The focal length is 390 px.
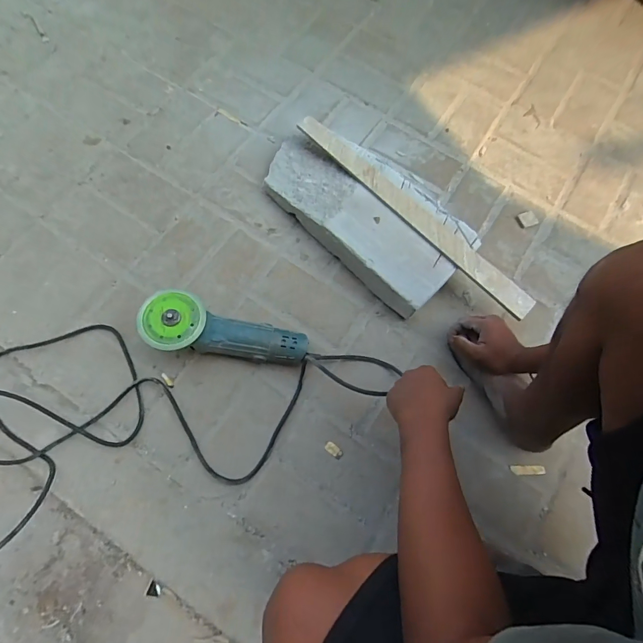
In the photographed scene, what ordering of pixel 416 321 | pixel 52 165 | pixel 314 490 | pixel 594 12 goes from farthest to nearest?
1. pixel 594 12
2. pixel 52 165
3. pixel 416 321
4. pixel 314 490

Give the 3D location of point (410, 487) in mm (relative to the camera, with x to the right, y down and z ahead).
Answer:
(87, 162, 379)

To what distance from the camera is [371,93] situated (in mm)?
864

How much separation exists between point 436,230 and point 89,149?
0.74 metres

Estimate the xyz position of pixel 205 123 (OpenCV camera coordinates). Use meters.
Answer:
(-0.265, -0.453, 0.891)

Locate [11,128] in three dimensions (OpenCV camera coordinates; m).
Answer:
(-0.690, -0.429, 0.866)

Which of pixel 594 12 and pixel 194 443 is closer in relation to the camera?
pixel 194 443

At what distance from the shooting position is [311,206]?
2.440 feet

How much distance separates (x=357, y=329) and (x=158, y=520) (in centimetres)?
45.8

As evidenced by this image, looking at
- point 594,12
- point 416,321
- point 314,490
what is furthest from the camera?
point 594,12

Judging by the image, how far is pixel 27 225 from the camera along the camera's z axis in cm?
77.8

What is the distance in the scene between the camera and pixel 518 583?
39.7 centimetres

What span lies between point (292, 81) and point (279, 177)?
29.7cm

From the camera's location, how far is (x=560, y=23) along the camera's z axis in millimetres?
945

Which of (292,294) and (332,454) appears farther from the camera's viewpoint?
(292,294)

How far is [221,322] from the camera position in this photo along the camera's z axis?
660 millimetres

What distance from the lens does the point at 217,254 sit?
2.530ft

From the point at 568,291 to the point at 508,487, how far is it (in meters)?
0.40

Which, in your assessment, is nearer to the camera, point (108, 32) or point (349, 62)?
point (349, 62)

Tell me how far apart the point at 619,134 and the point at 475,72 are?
0.36 m

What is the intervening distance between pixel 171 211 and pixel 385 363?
527 mm

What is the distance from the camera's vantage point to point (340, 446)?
66.8 cm

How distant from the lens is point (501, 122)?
876 millimetres
